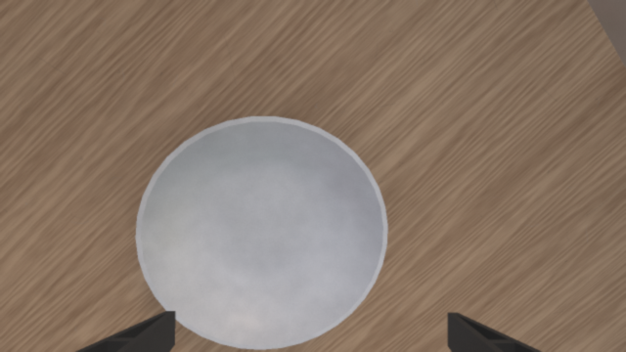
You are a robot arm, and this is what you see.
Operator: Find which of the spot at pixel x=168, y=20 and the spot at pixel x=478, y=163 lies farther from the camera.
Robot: the spot at pixel x=478, y=163
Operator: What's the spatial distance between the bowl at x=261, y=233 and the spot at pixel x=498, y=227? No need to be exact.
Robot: about 0.18 m
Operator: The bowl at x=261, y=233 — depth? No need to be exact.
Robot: about 0.24 m
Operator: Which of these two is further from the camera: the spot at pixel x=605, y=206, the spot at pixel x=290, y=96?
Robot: the spot at pixel x=605, y=206
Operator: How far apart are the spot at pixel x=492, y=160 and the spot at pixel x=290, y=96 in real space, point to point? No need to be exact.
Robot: about 0.16 m
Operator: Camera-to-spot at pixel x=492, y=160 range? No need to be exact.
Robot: about 0.26 m
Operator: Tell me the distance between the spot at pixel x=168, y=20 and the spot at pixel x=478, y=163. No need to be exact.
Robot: about 0.23 m
